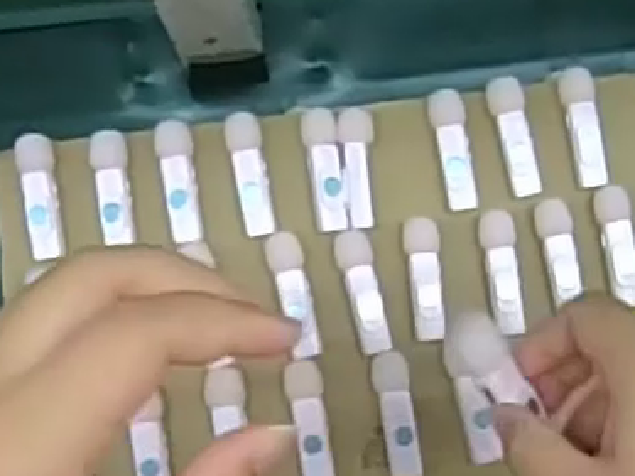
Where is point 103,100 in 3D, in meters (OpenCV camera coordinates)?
(-0.117, -0.076, 0.619)

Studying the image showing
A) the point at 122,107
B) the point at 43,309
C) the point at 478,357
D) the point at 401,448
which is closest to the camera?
the point at 43,309

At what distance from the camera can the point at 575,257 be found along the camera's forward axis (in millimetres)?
571

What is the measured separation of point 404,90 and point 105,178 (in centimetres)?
16.6

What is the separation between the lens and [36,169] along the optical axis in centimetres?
58.5

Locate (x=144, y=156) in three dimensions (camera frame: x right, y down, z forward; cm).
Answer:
(-9.0, -4.3, 58.8)

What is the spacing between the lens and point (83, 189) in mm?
586

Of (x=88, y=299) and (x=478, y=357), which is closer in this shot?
(x=88, y=299)

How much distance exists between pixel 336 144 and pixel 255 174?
45mm

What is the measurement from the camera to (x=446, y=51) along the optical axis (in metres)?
0.62

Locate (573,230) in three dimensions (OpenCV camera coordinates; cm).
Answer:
(13.4, -0.4, 57.5)

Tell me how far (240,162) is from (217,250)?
47mm

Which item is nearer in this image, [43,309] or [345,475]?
[43,309]

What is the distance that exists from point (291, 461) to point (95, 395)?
13.50 inches

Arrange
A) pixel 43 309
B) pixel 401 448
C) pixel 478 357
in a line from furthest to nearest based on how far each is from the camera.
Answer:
pixel 401 448 → pixel 478 357 → pixel 43 309

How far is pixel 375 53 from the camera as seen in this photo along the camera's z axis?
2.016 feet

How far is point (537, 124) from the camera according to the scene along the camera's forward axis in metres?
0.59

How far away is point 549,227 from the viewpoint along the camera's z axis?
57.5cm

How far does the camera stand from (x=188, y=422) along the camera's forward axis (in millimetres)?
573

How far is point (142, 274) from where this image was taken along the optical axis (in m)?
0.27

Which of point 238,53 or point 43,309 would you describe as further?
point 238,53

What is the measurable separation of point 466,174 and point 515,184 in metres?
0.03

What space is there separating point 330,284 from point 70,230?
5.40 inches
